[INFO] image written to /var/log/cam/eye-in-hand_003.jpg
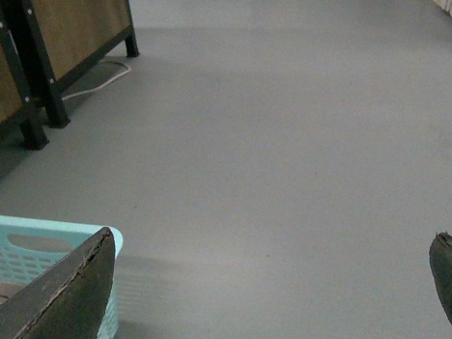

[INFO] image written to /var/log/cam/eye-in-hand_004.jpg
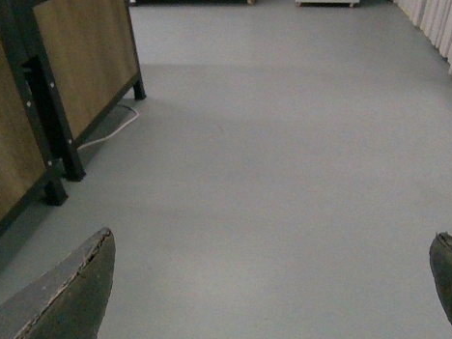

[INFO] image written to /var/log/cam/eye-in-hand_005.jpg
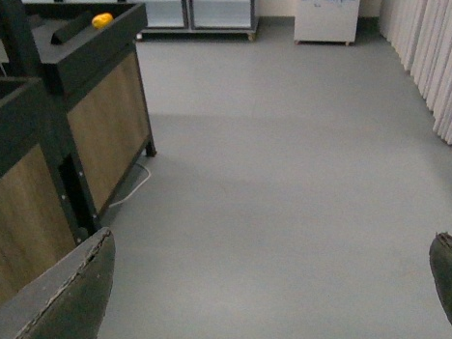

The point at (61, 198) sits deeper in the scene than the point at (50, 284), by 0.998 m.
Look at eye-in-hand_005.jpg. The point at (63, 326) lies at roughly 0.078 m from the camera.
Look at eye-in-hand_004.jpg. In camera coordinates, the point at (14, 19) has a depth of 0.987 m.
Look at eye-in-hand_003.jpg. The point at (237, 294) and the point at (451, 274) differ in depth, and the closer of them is the point at (451, 274).
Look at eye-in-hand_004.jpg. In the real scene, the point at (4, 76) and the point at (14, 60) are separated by 0.055 m, point to point.
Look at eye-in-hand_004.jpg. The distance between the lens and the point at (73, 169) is 1.260 m.
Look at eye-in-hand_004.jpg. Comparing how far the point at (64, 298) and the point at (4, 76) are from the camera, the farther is the point at (4, 76).
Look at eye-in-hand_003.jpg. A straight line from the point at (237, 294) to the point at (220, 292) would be 0.033 m long.
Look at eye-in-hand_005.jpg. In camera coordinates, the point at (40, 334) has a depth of 0.071 m.
